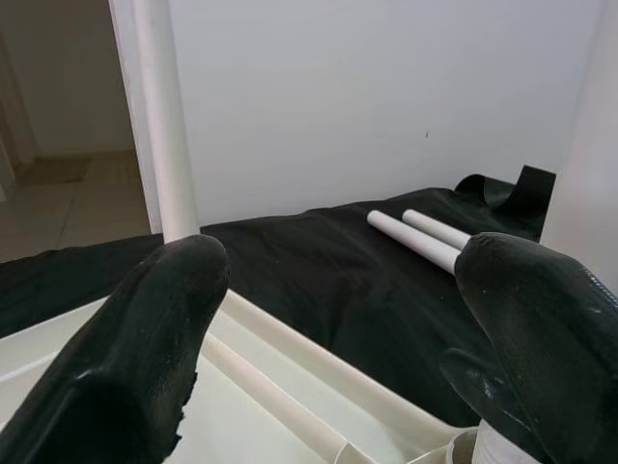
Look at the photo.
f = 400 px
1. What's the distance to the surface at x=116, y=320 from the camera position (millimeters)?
The camera is 62 mm from the surface at x=116, y=320.
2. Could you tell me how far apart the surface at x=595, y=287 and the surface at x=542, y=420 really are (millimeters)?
It comes to 26 mm.
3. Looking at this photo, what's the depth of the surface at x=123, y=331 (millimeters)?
Roughly 60 mm from the viewpoint.
